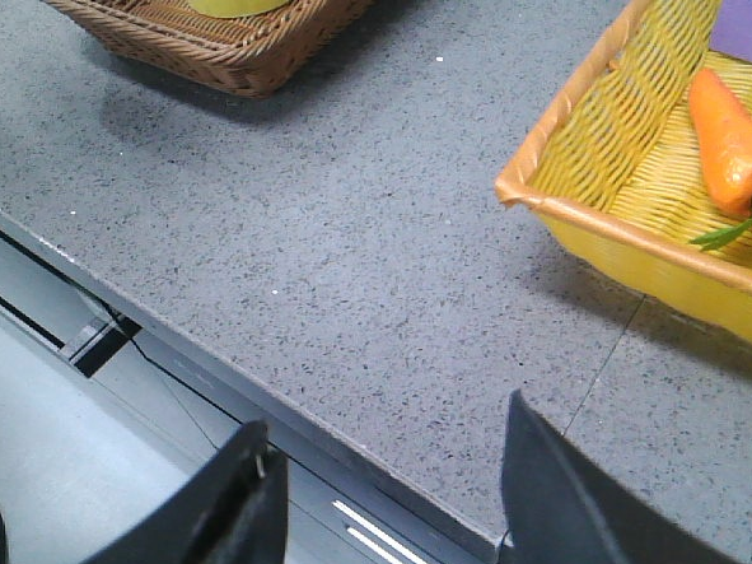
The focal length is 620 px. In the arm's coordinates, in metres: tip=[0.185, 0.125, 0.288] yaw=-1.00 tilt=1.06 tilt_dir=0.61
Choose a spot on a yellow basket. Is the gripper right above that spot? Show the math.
Yellow basket: at (606, 168)
Where the gripper would land: below the picture
Error right in the picture: about 0.115 m
Error up in the picture: about 0.231 m
Picture right, in the arm's axes = (cos(yaw), sin(yaw)) = (cos(-1.00), sin(-1.00)) = (0.540, -0.841)
Picture up, in the arm's axes = (-sin(yaw), cos(yaw)) = (0.841, 0.540)
Move = error right * picture right + error up * picture up = 0.115 * (0.540, -0.841) + 0.231 * (0.841, 0.540) = (0.256, 0.028) m
Target = tip + move = (0.185, 0.125) + (0.256, 0.028) = (0.441, 0.153) m
Distance to move = sqrt(0.256^2 + 0.028^2) = 0.258 m
Lined up (within 0.02 m)? 0.258 >= 0.02, so no
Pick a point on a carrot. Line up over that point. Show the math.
Carrot: at (745, 166)
Where the gripper would land: below the picture
Error right in the picture: about 0.175 m
Error up in the picture: about 0.205 m
Picture right, in the arm's axes = (cos(yaw), sin(yaw)) = (cos(-1.00), sin(-1.00)) = (0.540, -0.841)
Picture up, in the arm's axes = (-sin(yaw), cos(yaw)) = (0.841, 0.540)
Move = error right * picture right + error up * picture up = 0.175 * (0.540, -0.841) + 0.205 * (0.841, 0.540) = (0.267, -0.036) m
Target = tip + move = (0.185, 0.125) + (0.267, -0.036) = (0.452, 0.089) m
Distance to move = sqrt(0.267^2 + (-0.036)^2) = 0.269 m
Lined up to begin with (within 0.02 m)? 0.269 >= 0.02, so no
